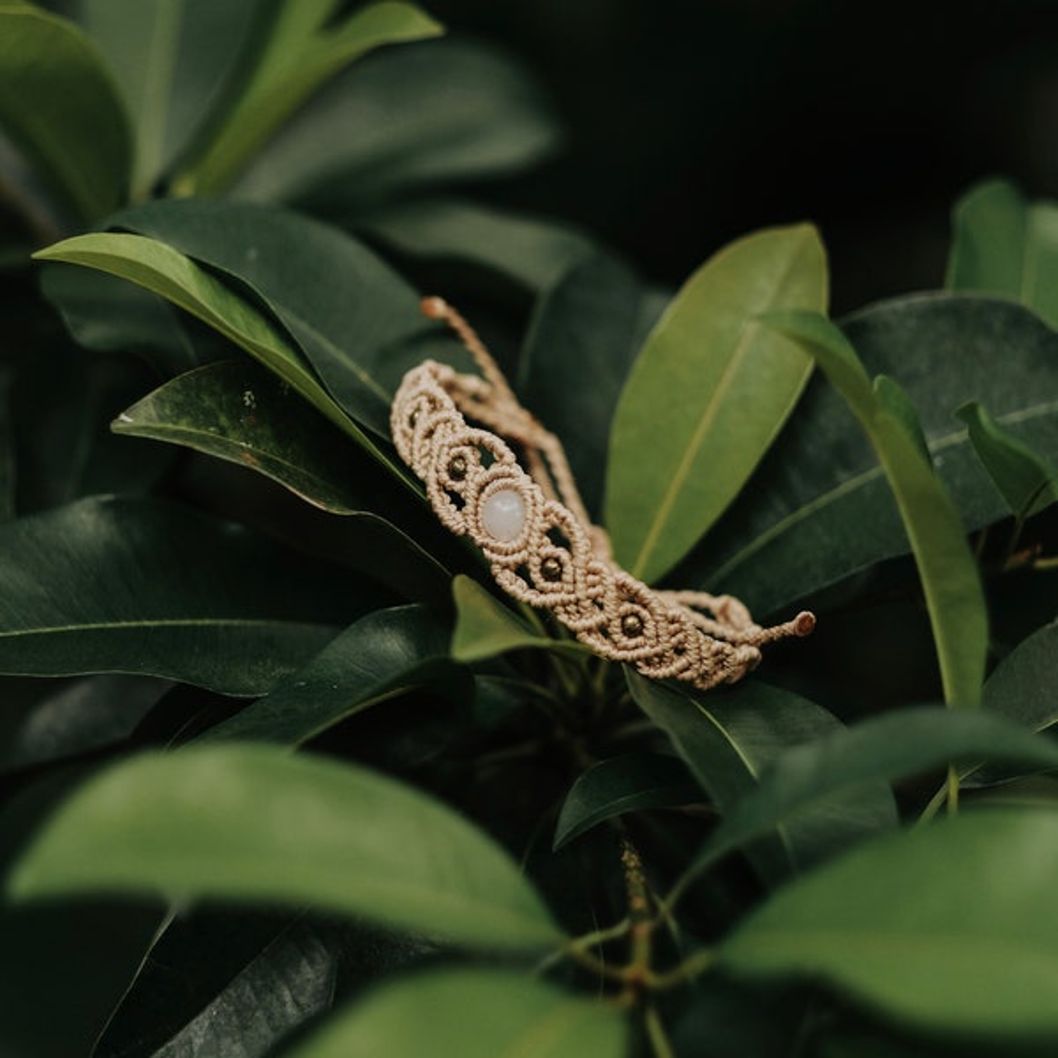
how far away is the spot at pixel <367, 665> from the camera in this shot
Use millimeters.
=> 341 millimeters.
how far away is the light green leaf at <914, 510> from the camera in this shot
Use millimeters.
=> 330 millimeters.
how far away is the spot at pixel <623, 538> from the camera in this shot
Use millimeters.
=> 403 millimeters.
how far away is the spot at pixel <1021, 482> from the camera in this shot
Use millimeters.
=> 358 millimeters.
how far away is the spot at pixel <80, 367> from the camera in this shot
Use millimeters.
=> 453 millimeters.
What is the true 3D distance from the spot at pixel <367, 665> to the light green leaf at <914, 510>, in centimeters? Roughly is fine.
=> 10 centimeters.
